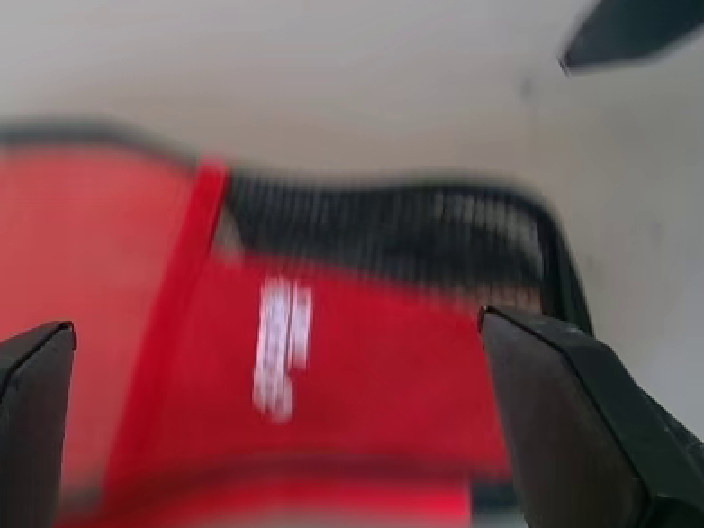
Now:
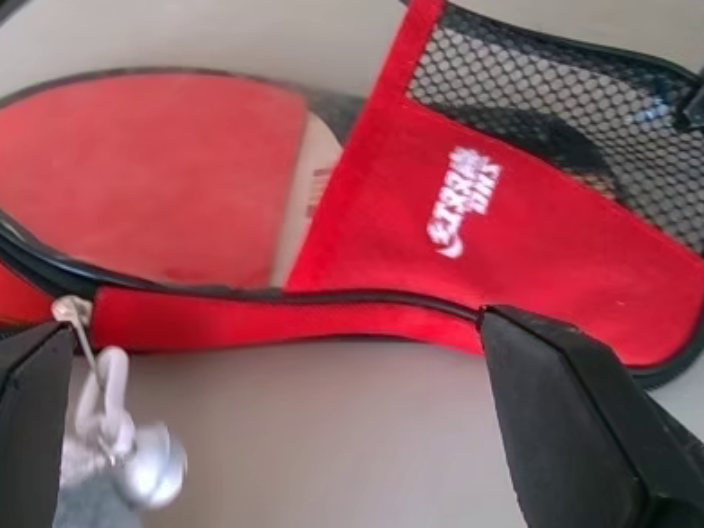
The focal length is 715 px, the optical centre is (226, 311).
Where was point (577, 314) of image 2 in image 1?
hidden
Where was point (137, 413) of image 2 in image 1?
out of view
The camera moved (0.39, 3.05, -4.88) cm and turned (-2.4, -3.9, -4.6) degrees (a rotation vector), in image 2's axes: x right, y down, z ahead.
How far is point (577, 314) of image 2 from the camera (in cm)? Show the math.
Match in image 1: hidden, so can't triangulate
Depth ≈ 22.7 cm
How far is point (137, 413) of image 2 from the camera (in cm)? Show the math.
Match in image 1: out of view, so can't triangulate
Depth ≈ 23.5 cm
